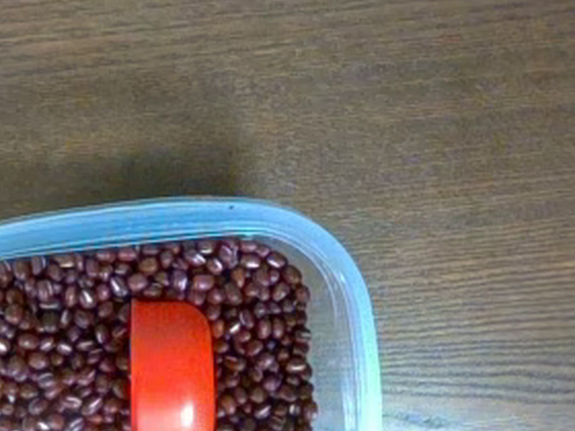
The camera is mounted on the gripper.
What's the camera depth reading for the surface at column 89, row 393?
0.219 meters
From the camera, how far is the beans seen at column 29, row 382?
0.212 meters
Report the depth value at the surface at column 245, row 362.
0.243 meters
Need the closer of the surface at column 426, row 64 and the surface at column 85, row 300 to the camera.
The surface at column 85, row 300
